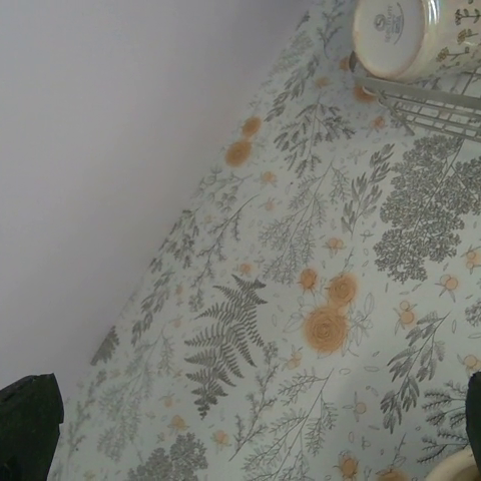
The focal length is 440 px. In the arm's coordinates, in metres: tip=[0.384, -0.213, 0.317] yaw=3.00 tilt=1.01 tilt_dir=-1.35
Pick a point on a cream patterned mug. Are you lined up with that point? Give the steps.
Cream patterned mug: at (423, 39)
Where the gripper would land, going straight down: (463, 440)
Gap right in the image ~ 0.048 m (measured in the arm's xy plane; from this camera angle, the point appears left of the landing spot)
Gap up in the image ~ 0.255 m
Image right, in the arm's axes = (cos(yaw), sin(yaw)) = (cos(3.00), sin(3.00)) = (-0.990, 0.141)
Image up, in the arm's axes = (-sin(yaw), cos(yaw)) = (-0.141, -0.990)
Move = gap right * image right + gap up * image up = 0.048 * (-0.990, 0.141) + 0.255 * (-0.141, -0.990) = (-0.083, -0.246) m
New position = tip + move = (0.384, -0.213) + (-0.083, -0.246) = (0.301, -0.459) m
Distance to move = sqrt((-0.083)**2 + (-0.246)**2) = 0.260 m
Lined up (within 0.02 m)? 0.260 >= 0.02, so no
